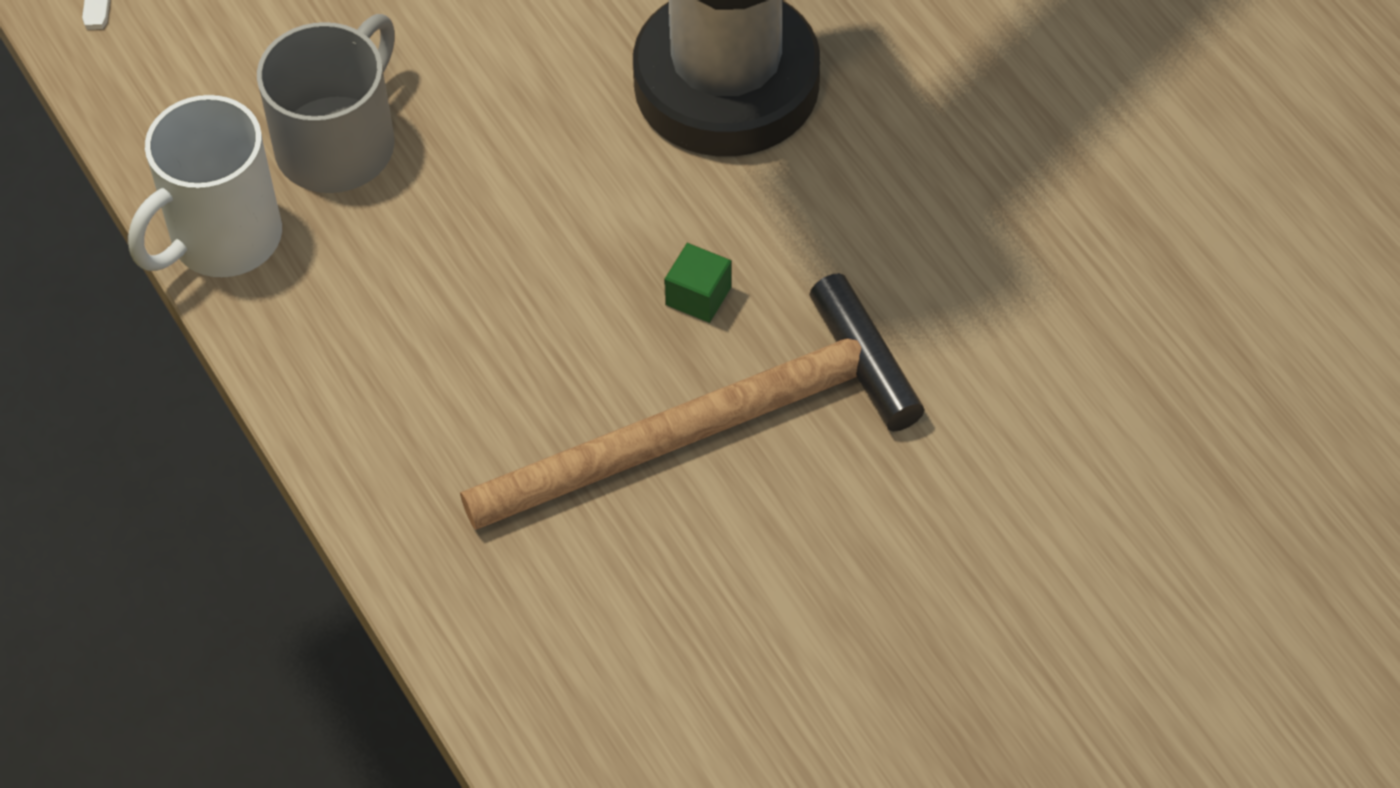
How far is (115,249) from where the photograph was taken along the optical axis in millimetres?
2990

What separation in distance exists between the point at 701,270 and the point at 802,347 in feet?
0.266

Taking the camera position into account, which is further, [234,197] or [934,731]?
[234,197]

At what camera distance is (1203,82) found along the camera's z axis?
6.547 feet

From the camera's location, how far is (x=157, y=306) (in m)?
2.951

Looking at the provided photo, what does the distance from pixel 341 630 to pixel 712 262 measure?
0.980m

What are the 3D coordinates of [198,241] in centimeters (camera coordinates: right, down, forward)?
(-32.1, -9.8, 189.1)

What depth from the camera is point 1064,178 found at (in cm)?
195.4

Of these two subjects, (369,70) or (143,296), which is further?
(143,296)

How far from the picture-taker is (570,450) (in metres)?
1.818

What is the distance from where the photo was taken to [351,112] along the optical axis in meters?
1.897

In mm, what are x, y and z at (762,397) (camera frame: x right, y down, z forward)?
(39, 2, 1838)

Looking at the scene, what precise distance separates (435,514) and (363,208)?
0.242 metres

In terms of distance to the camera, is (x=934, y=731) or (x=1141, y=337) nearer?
(x=934, y=731)

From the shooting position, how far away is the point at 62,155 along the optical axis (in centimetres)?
305.6

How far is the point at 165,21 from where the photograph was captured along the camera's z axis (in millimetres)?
2040

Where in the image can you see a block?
(698, 282)

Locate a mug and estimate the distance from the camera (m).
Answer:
[216,211], 1.863 m

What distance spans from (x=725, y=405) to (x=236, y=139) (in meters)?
0.367
